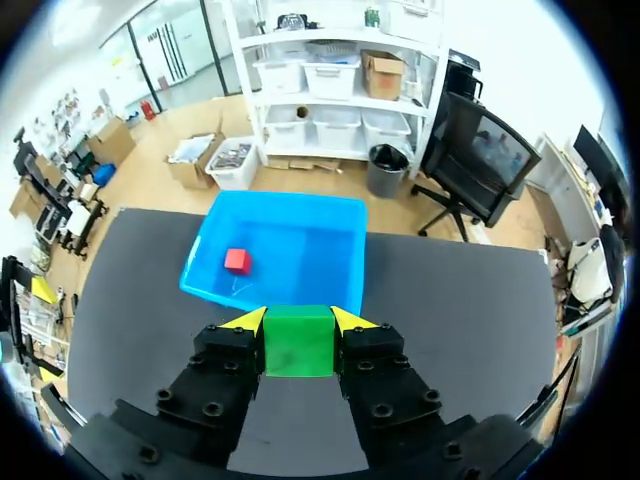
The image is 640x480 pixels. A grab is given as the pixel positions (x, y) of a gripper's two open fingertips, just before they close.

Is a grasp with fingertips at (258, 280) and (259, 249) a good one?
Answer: No

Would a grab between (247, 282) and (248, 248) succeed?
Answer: Yes

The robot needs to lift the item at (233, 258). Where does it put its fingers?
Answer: [[234, 285], [247, 245]]

